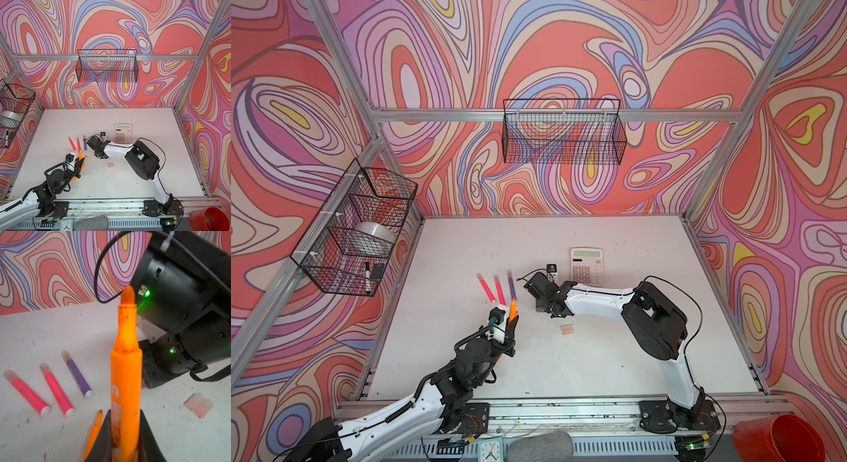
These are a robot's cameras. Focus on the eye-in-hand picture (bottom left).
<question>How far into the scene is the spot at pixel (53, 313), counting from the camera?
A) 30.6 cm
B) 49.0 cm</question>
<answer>B) 49.0 cm</answer>
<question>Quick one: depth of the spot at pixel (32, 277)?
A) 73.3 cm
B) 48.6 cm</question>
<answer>B) 48.6 cm</answer>
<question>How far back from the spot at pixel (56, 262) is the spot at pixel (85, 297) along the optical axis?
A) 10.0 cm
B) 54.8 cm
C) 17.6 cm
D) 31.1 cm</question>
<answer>A) 10.0 cm</answer>
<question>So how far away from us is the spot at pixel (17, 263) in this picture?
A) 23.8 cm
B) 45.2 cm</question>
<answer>B) 45.2 cm</answer>
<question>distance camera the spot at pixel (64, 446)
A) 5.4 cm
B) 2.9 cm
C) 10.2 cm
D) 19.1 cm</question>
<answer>D) 19.1 cm</answer>
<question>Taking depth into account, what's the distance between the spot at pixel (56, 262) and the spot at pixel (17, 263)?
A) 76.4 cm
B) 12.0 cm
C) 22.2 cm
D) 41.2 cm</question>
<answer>B) 12.0 cm</answer>
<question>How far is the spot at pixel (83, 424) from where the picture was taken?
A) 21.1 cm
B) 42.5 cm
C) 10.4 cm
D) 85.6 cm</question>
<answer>A) 21.1 cm</answer>
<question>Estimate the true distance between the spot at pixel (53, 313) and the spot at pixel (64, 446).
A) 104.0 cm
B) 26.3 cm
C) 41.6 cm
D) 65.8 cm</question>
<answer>C) 41.6 cm</answer>
